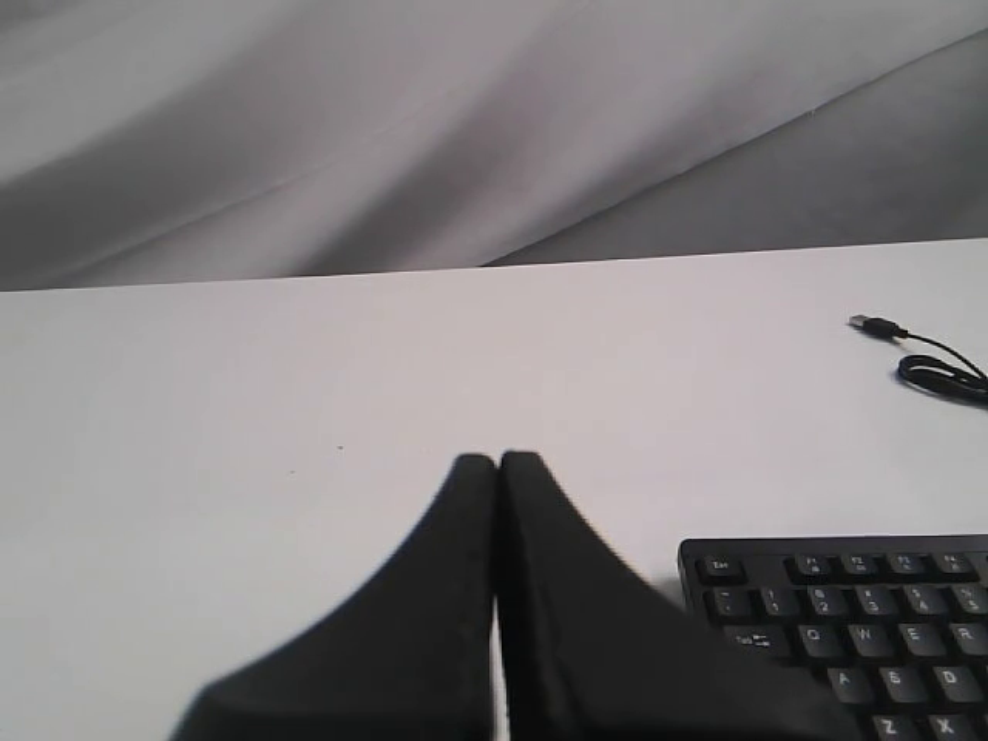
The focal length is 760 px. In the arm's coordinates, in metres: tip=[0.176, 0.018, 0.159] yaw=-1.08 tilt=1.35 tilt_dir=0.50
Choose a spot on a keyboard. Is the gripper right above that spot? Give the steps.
Keyboard: pixel (880, 616)
Going straight down, the gripper lands: below the picture
Offset right in the picture ≈ 0.145 m
Offset up in the picture ≈ 0.113 m
Picture right, in the arm's axes = (cos(yaw), sin(yaw)) = (cos(-1.08), sin(-1.08)) = (0.471, -0.882)
Picture up, in the arm's axes = (-sin(yaw), cos(yaw)) = (0.882, 0.471)
Move = offset right · picture right + offset up · picture up = 0.145 · (0.471, -0.882) + 0.113 · (0.882, 0.471) = (0.168, -0.075) m
Target = tip + move = (0.176, 0.018) + (0.168, -0.075) = (0.344, -0.057) m
Distance to move = √(0.168² + (-0.075)²) = 0.184 m
Lined up (within 0.02 m)? 0.184 ≥ 0.02, so no
